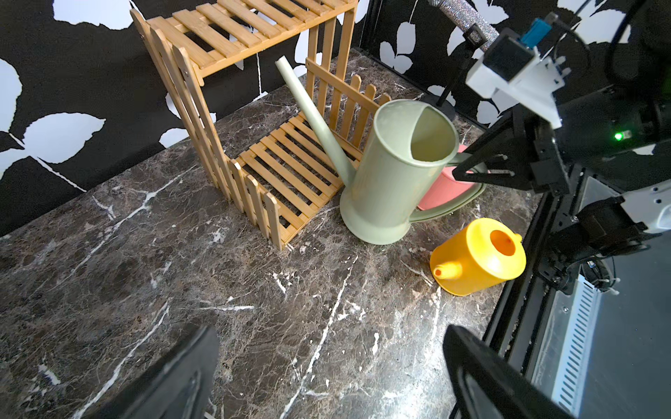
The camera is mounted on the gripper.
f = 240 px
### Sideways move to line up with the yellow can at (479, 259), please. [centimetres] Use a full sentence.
To be in line with the yellow can at (479, 259), the fingertips should slide 22.4 cm to the right.

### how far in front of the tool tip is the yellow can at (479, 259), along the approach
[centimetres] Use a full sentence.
Depth-wise, along the approach, the yellow can at (479, 259) lies in front of the fingers by 21.5 cm.

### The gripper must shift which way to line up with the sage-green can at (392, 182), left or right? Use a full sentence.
Measured against the claw, the sage-green can at (392, 182) lies right.

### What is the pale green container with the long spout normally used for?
Watering plants

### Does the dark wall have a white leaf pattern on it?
Yes, the dark wall is decorated with white leaf shapes.

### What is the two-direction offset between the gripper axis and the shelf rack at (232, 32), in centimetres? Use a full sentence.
In the plane normal to the approach direction, the tool must move to align with the shelf rack at (232, 32) by 11.4 cm to the left and 13.1 cm up.

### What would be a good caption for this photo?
A robot arm reaches toward items beside a slatted rack on a marble-patterned surface.

